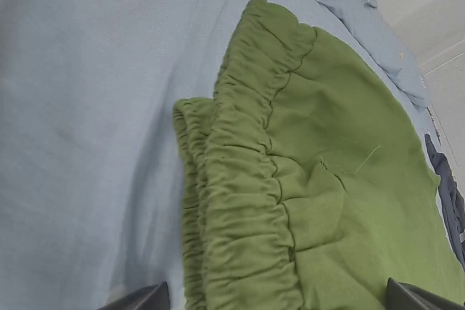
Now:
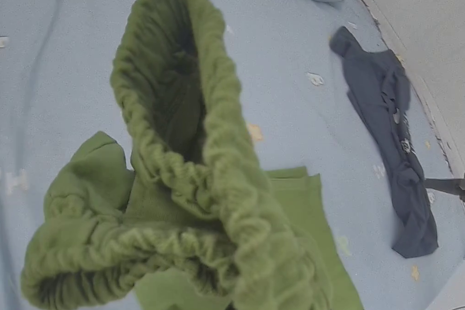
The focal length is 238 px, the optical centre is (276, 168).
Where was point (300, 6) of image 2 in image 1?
[405, 103]
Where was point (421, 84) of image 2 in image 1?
out of view
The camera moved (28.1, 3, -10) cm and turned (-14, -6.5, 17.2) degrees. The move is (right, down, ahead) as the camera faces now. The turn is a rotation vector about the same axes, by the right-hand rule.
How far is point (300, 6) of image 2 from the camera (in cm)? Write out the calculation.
Match in image 1: (405, 103)
Lens distortion: too large to triangulate
Depth by eye ≈ 62.1 cm
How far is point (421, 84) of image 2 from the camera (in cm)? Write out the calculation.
Match in image 1: out of view, so can't triangulate
Depth by eye ≈ 80.7 cm
